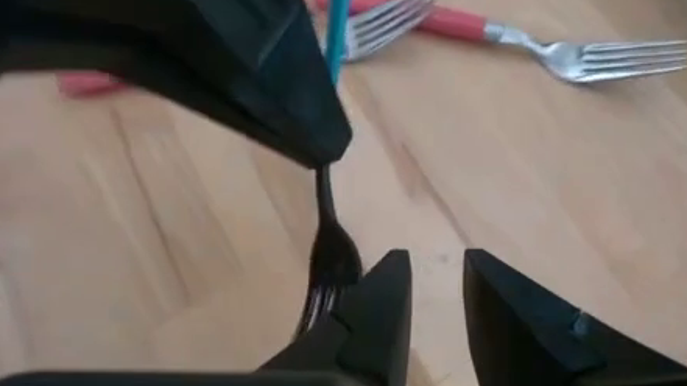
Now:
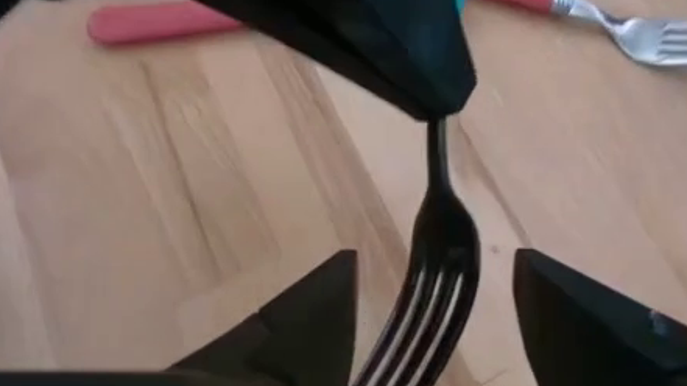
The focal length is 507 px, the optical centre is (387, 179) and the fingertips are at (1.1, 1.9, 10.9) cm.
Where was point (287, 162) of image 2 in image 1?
[248, 191]
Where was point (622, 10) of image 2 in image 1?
[547, 35]
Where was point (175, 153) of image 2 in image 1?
[144, 190]
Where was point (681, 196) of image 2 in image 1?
[608, 196]
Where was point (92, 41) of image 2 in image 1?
[63, 94]
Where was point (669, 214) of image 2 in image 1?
[598, 212]
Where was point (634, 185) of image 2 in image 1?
[566, 189]
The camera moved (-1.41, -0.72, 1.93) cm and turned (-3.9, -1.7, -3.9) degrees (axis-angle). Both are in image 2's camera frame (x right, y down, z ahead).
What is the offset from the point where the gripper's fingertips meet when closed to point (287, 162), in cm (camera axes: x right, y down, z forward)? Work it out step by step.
In image 1: (248, 191)
Lens distortion: small
Without the rotation = (248, 191) rotated by (3.9, 1.7, 3.9) degrees = (265, 148)
Shift in x = 265 - 287 = -22 px
Pixels from centre = 265 - 387 = -122 px
Depth = (focal length × move right - pixels from centre × move ahead) / shift = (507 × (-1.41) - (-122) × 1.93) / (-22) = (-714.87 - (-235.46)) / (-22) = -479.41 / (-22) = 21.8 cm
Right of the camera = (x - centre x) × depth / focal length = (287 - 387) × 21.8 / 507 = -4.3 cm
Down from the camera = (y - centre y) × depth / focal length = (162 - 179) × 21.8 / 507 = -0.7 cm
Offset = (right, down, depth) - fingertips = (-4.3, -0.7, 21.8) - (1.1, 1.9, 10.9) = (-5.4, -2.6, 10.9) cm
Would the fingertips close on that exact spot? no
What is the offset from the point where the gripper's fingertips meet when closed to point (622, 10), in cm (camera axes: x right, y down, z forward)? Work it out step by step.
In image 1: (547, 35)
Lens distortion: small
Without the rotation = (547, 35) rotated by (3.9, 1.7, 3.9) degrees = (578, 7)
Shift in x = 578 - 622 = -44 px
Pixels from centre = 578 - 387 = 191 px
Depth = (focal length × move right - pixels from centre × move ahead) / shift = (507 × (-1.41) - 191 × 1.93) / (-44) = (-714.87 - 368.63) / (-44) = -1083.5 / (-44) = 24.6 cm
Right of the camera ≈ 11.5 cm
Down from the camera ≈ -8.3 cm
Offset = (right, down, depth) - fingertips = (11.5, -8.3, 24.6) - (1.1, 1.9, 10.9) = (10.4, -10.2, 13.7) cm
Would the fingertips close on that exact spot? no
